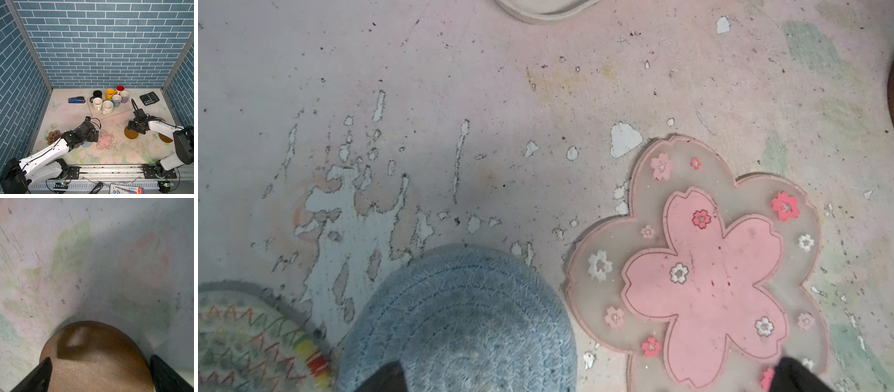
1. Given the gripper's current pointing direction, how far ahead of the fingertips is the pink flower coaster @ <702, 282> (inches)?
3.8 in
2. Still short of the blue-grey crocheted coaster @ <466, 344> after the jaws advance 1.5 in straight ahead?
yep
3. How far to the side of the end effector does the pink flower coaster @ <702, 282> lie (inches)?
right by 2.6 in
